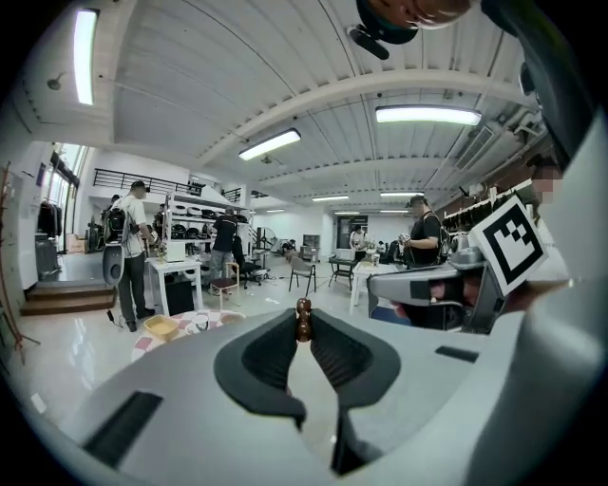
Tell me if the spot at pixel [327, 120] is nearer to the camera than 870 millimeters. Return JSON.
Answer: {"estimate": false}
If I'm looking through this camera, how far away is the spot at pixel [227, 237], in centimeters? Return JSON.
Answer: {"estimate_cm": 248.1}
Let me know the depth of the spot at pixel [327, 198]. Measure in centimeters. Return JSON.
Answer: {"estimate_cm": 461.4}
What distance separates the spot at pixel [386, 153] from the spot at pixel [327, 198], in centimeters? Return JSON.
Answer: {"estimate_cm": 242.0}
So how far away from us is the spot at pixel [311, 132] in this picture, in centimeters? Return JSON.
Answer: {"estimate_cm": 202.6}
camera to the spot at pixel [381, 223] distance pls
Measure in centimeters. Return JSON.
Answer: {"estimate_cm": 604.7}
